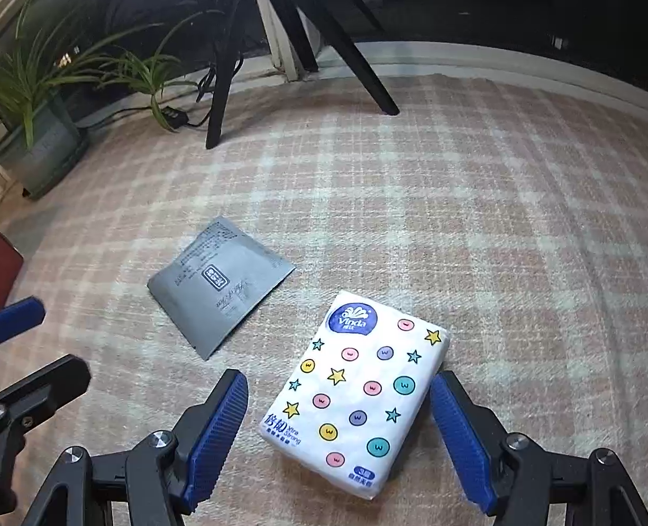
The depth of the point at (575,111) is 252 millimeters.
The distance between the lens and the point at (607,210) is 174 millimeters.
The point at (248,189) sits 235 millimeters from the camera.
